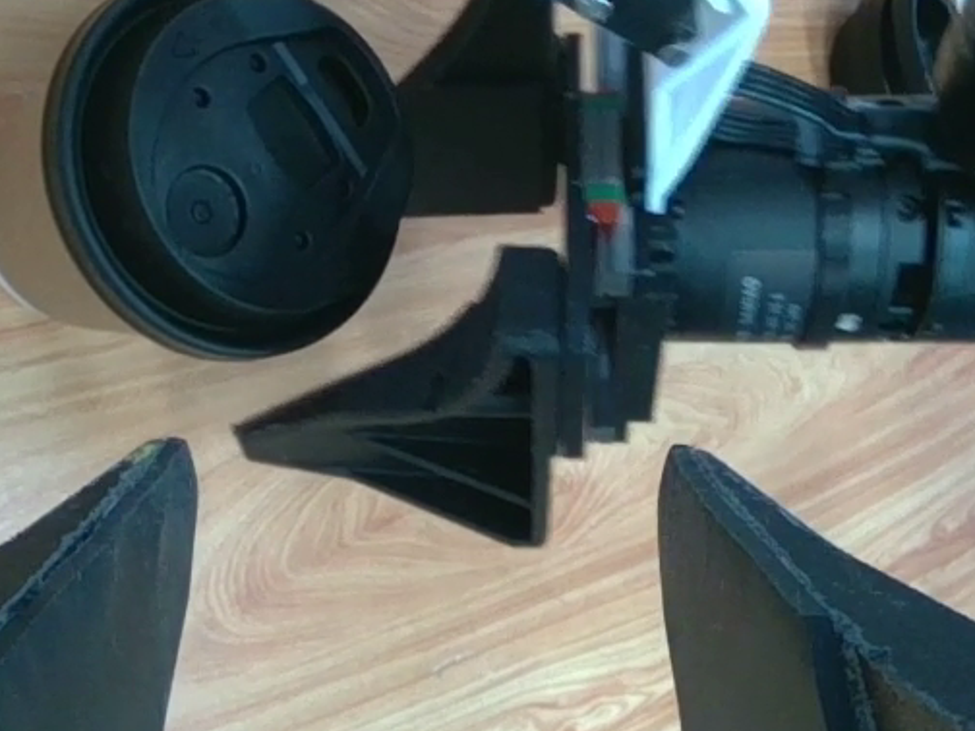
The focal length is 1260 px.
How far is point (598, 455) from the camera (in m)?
0.48
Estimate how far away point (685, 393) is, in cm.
51.9
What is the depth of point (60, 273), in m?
0.29
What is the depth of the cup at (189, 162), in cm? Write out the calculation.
Real size ≈ 8.3 cm
Endpoints: (43, 162), (409, 162)
Size in pixels = 409 - 43 = 366 px
Depth = focal length × real size / size in pixels = 1260 × 8.3 / 366 = 28.6 cm
